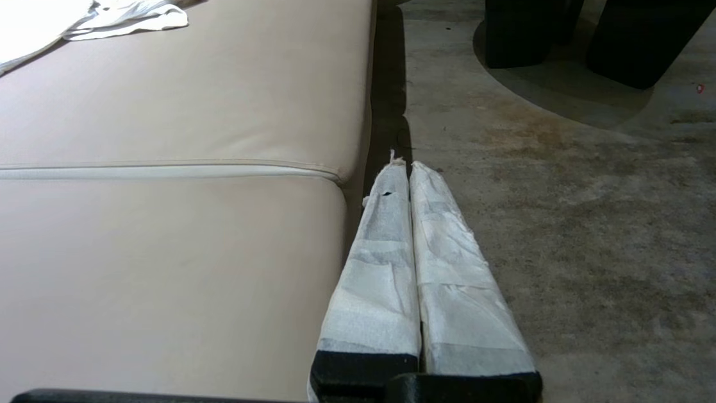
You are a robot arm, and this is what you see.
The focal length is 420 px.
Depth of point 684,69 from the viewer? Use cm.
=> 144.3cm
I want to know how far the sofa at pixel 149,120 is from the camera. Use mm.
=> 562mm
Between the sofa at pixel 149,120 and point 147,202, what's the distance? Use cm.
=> 16.4cm
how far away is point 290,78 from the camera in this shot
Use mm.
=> 624mm
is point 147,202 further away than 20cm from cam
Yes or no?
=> yes
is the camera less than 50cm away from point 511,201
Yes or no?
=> no
